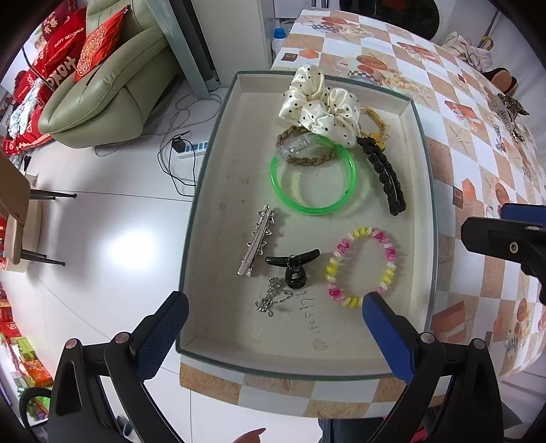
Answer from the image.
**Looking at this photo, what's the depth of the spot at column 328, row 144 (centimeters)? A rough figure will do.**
about 18 cm

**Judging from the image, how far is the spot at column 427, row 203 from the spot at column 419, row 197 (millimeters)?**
about 15 mm

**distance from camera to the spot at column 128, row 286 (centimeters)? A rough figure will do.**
about 75 cm

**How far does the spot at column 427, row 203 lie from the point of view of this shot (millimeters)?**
about 160 mm

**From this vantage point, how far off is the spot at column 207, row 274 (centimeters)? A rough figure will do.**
about 18 cm

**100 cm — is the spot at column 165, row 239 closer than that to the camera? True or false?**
true

